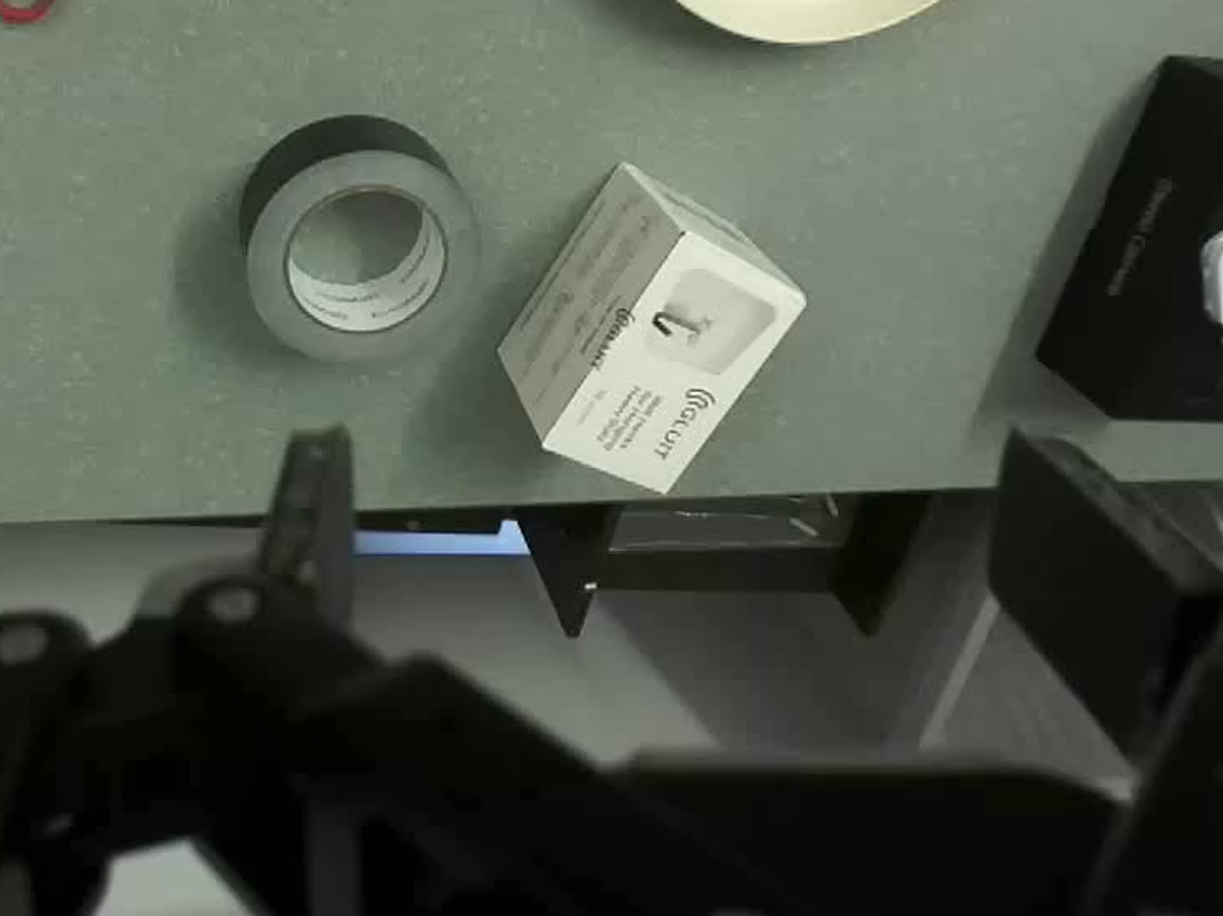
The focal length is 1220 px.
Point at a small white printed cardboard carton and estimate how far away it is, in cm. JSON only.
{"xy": [654, 337], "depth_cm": 59.2}
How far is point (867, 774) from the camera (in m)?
0.10
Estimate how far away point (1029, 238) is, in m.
0.73
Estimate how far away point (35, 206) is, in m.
0.60
